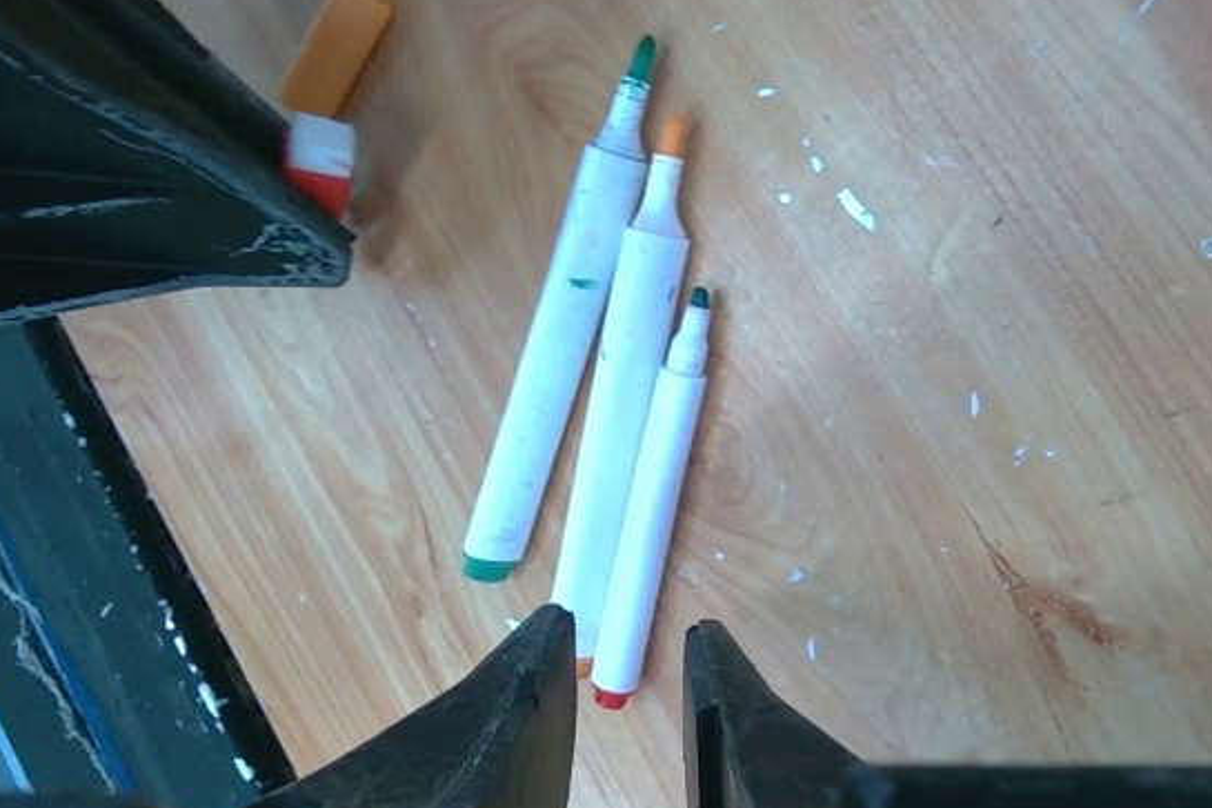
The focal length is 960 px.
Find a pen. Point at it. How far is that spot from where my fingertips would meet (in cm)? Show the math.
Where the fingertips would meet: at (626, 631), depth ≈ 14.9 cm
Pen: at (643, 542), depth ≈ 18.6 cm
Forward = object depth - fingertip depth = 18.6 - 14.9 = 3.7 cm
Right of the fingertips ≈ 0.2 cm
Down from the fingertips ≈ -1.3 cm
Total distance = sqrt(forward^2 + right^2 + down^2) = sqrt(3.7^2 + 0.2^2 + (-1.3)^2) = 3.9 cm
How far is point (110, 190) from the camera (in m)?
0.173
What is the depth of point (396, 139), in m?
0.207
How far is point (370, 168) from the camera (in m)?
0.212
